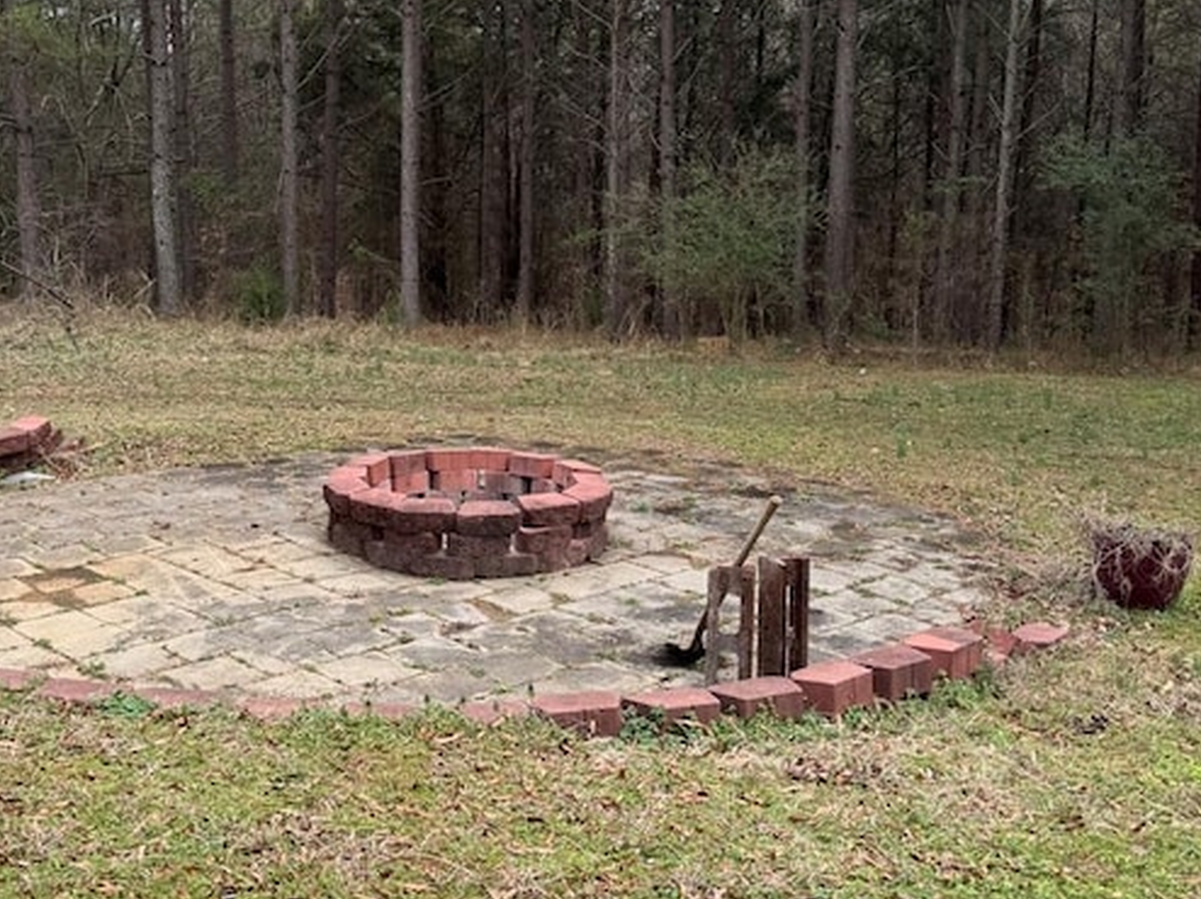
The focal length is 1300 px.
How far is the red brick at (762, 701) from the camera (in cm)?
322.9
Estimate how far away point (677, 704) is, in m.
3.16
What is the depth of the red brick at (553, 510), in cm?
466.0
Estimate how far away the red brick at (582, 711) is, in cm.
311.5
